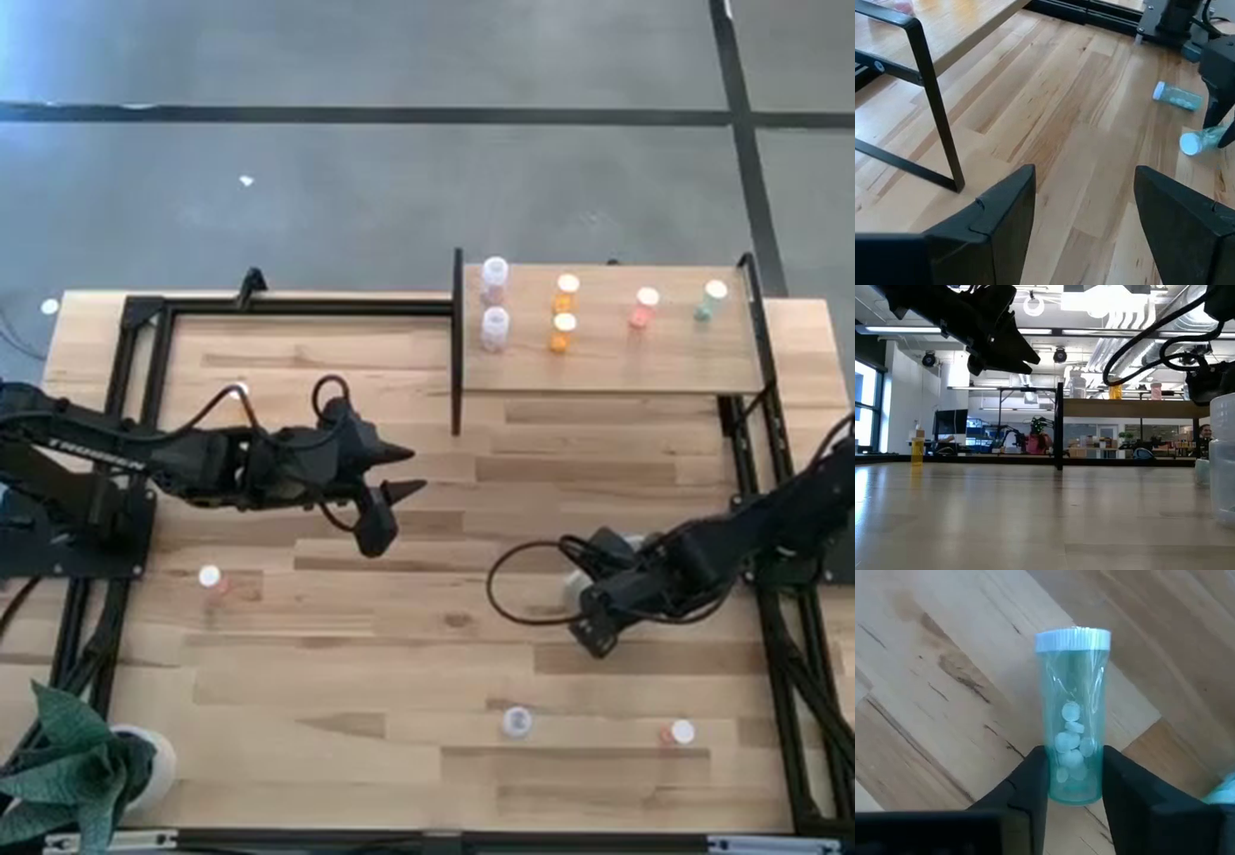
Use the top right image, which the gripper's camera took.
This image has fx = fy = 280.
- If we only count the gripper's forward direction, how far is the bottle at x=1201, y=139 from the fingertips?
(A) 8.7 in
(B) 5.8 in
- (A) 8.7 in
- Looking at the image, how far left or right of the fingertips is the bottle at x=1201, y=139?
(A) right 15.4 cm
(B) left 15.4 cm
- (A) right 15.4 cm
